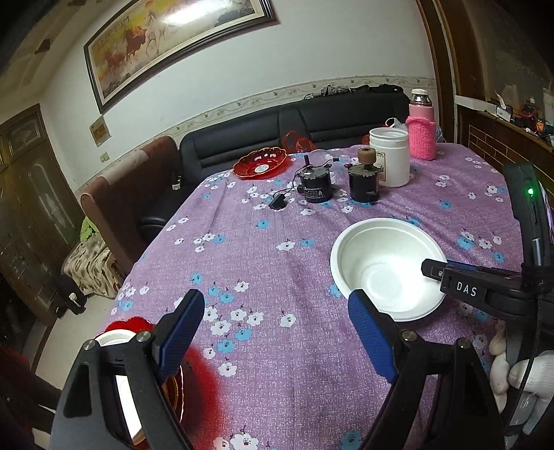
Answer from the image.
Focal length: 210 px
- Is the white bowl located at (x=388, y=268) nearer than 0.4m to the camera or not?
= yes
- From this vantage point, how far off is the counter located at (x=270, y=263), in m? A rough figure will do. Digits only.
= 0.31
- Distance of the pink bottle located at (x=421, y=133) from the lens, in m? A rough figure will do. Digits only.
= 0.39
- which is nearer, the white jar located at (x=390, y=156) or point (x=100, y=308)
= white jar located at (x=390, y=156)
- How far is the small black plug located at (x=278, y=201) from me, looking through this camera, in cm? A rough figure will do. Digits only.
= 41
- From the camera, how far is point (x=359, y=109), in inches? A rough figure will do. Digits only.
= 46
